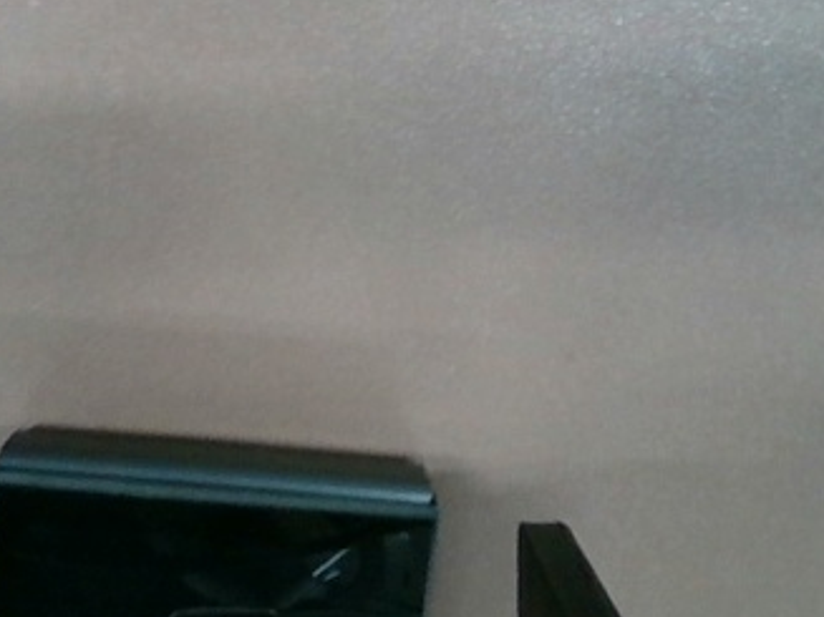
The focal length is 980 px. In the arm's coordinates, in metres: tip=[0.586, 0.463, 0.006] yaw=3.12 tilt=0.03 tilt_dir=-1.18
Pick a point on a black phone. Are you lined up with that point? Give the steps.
Black phone: pixel (207, 615)
Going straight down, the gripper lands at: (231, 545)
Gap right in the picture ≈ -0.004 m
Gap up in the picture ≈ -0.010 m
Picture right, in the arm's axes = (cos(yaw), sin(yaw)) = (cos(3.12), sin(3.12)) = (-1.000, 0.022)
Picture up, in the arm's axes = (-sin(yaw), cos(yaw)) = (-0.022, -1.000)
Move = gap right × picture right + gap up × picture up = -0.004 × (-1.000, 0.022) + (-0.010) × (-0.022, -1.000) = (0.004, 0.010) m
Goal = tip + move = (0.586, 0.463) + (0.004, 0.010) = (0.590, 0.473) m
Length of the move = √(0.004² + 0.010²) = 0.011 m
Lined up (within 0.02 m)? 0.011 < 0.02, so yes
